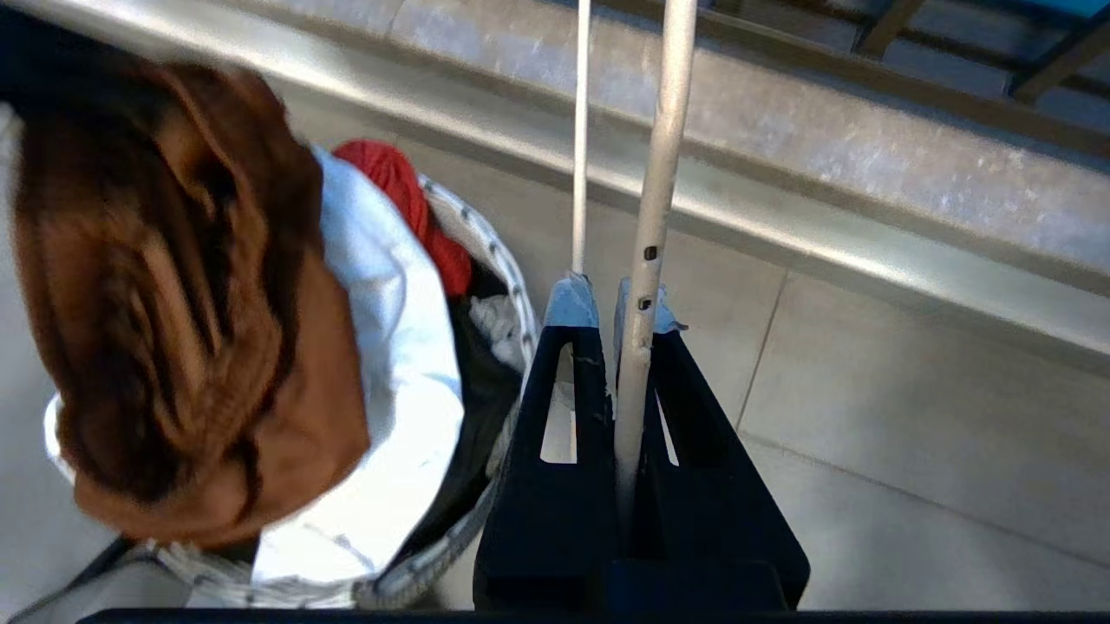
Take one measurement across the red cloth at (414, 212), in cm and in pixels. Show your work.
Actual size ≈ 15.4 cm
Edges: (357, 140), (470, 282)
Apparent size = √((470 - 357)² + (282 - 140)²) = 181 px
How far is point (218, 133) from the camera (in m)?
0.321
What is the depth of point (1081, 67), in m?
0.415
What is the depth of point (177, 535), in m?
0.357
